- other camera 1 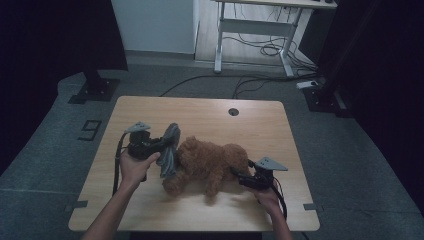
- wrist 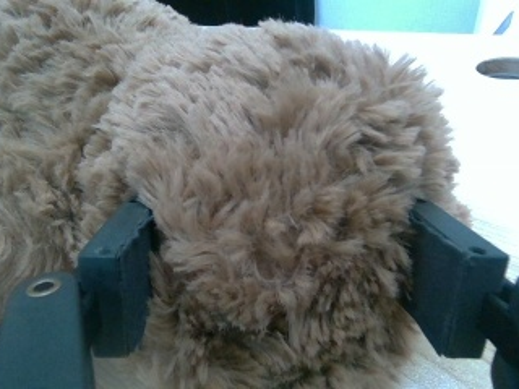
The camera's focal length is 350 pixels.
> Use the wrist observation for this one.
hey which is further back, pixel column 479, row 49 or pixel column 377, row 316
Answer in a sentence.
Of pixel column 479, row 49 and pixel column 377, row 316, the one with the larger depth is pixel column 479, row 49.
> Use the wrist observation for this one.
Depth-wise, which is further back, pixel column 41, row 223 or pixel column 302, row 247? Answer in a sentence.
Of pixel column 41, row 223 and pixel column 302, row 247, the camera is farther from pixel column 41, row 223.
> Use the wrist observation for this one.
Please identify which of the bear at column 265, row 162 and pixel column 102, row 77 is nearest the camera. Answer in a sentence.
When the bear at column 265, row 162 and pixel column 102, row 77 are compared by distance to the camera, the closer is the bear at column 265, row 162.
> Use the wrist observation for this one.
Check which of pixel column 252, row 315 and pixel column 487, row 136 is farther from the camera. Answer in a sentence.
Comparing how far pixel column 252, row 315 and pixel column 487, row 136 are from the camera, the farther is pixel column 487, row 136.
